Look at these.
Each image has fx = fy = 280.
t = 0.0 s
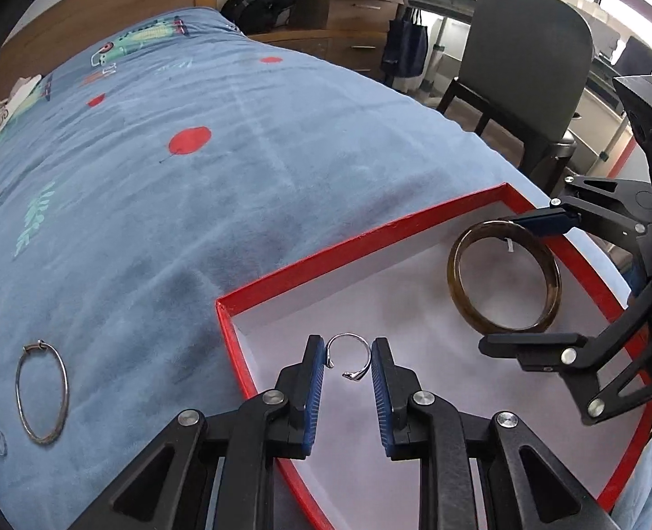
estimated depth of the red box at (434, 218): 16.8 cm
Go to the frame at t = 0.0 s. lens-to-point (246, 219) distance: 16.5 cm
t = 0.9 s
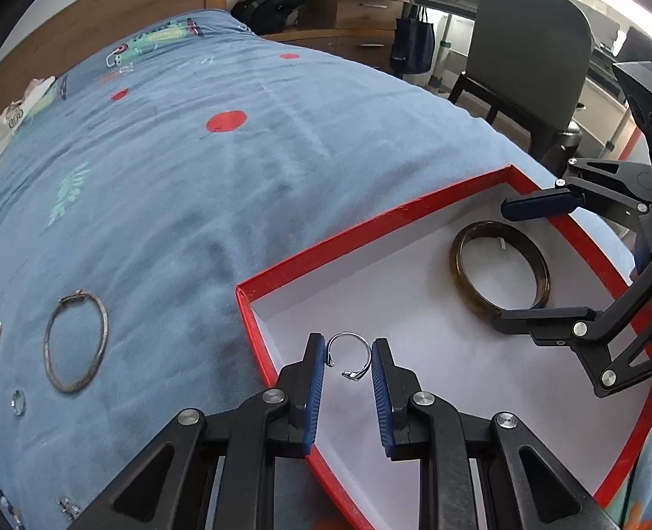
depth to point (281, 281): 14.0 cm
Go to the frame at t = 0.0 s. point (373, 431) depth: 10.8 cm
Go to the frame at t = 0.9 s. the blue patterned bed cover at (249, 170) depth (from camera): 19.7 cm
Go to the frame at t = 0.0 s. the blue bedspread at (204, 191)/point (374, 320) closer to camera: Point (374, 320)
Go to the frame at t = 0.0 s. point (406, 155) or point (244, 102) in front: Point (406, 155)
